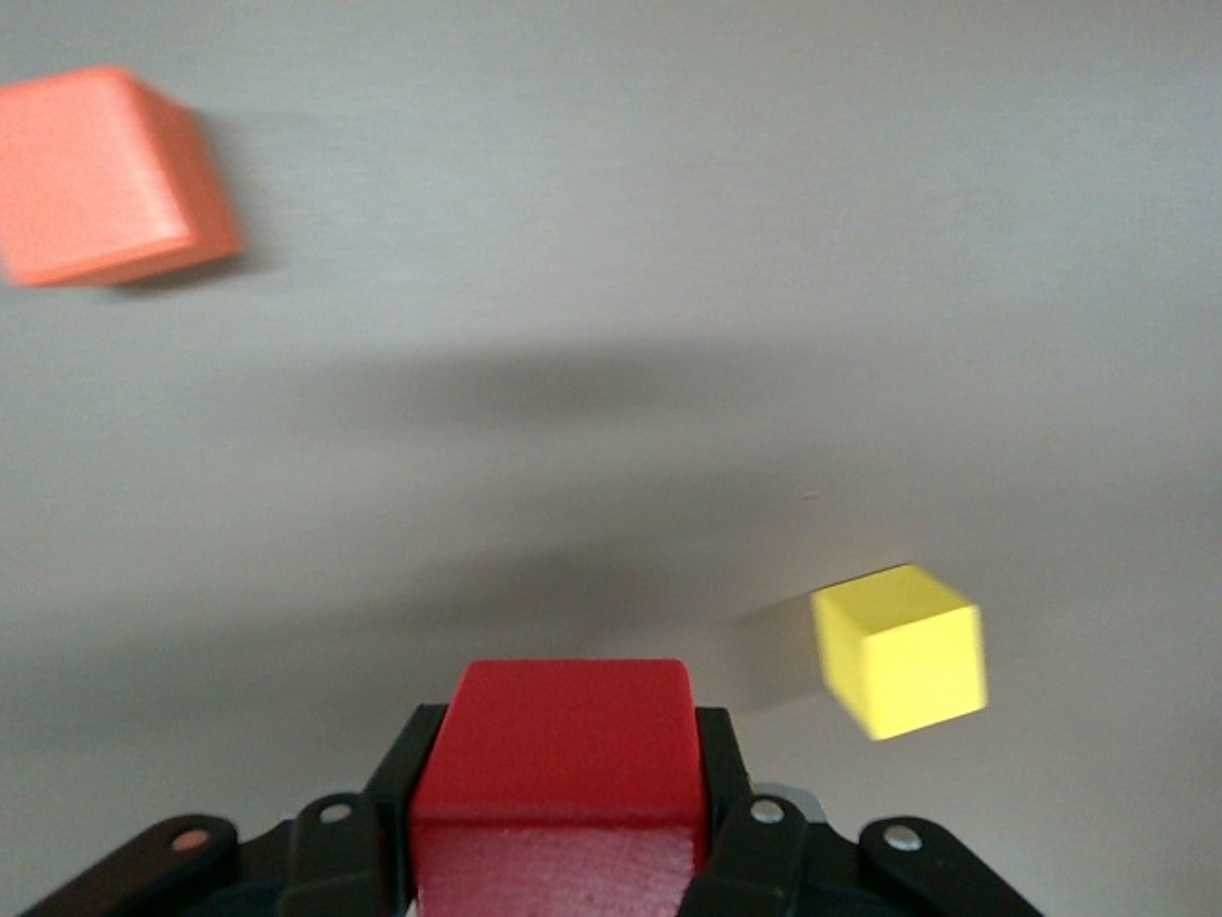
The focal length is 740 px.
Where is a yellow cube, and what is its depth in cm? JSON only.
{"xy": [902, 652], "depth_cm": 30.2}
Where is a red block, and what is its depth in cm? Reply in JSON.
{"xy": [556, 755], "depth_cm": 13.7}
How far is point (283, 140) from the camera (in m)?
0.259
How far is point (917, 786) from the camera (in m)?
0.381
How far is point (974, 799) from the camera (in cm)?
39.0
